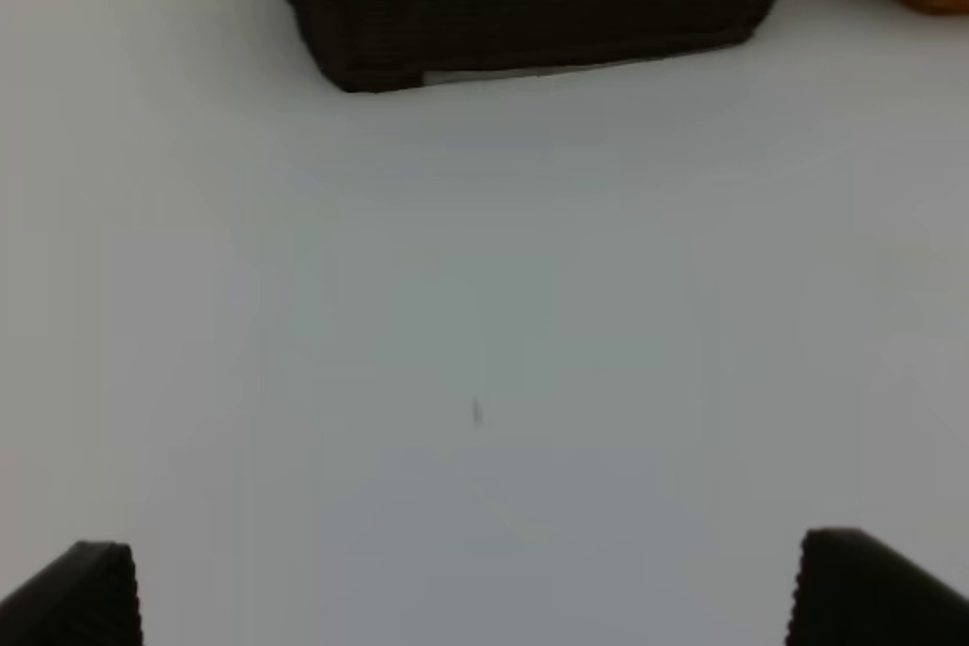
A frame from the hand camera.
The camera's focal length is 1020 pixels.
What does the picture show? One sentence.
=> It shows a mostly empty pale surface seen from a gripper's camera, with a dark object cut off by the top edge and gripper fingertips at the bottom corners.
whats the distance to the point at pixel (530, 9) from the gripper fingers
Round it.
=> The separation between the fingertips and the point at pixel (530, 9) measures 41 centimetres.
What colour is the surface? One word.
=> Grey
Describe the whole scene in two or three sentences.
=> A plain, pale grey surface fills most of the view, with a small dark mark near the middle. A dark, ridged-looking object is partly visible at the top edge, and a bit of something orange-brown shows in the top right corner. The dark tips of the gripper's fingers appear in the two bottom corners.
